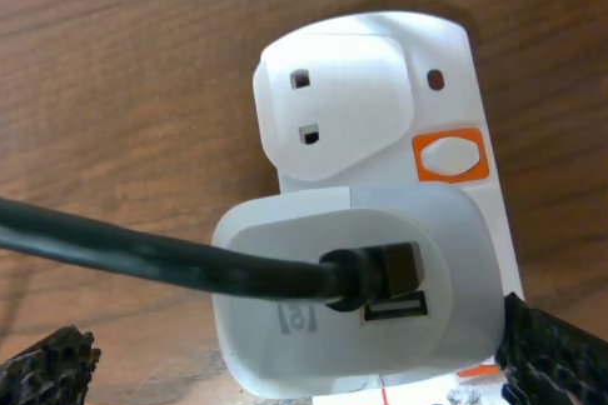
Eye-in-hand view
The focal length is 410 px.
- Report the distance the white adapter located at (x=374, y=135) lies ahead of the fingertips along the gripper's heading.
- around 1.9 inches
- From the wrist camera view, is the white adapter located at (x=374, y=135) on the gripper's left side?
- no
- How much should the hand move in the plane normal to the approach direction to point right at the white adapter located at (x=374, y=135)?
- 1.2 inches right, then 1.5 inches up
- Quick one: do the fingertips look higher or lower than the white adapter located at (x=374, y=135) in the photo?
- lower
